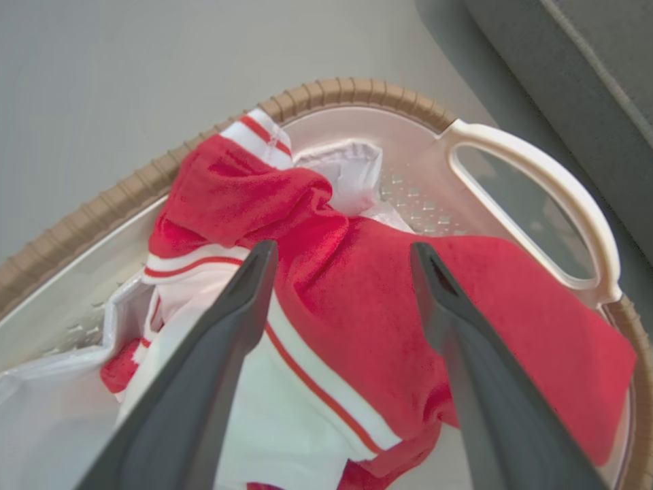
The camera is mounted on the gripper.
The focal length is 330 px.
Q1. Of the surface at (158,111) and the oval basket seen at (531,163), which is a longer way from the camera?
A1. the surface at (158,111)

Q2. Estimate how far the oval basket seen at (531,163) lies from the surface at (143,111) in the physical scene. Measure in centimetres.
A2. 28.8 centimeters

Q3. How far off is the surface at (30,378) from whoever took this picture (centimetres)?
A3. 12.3 centimeters

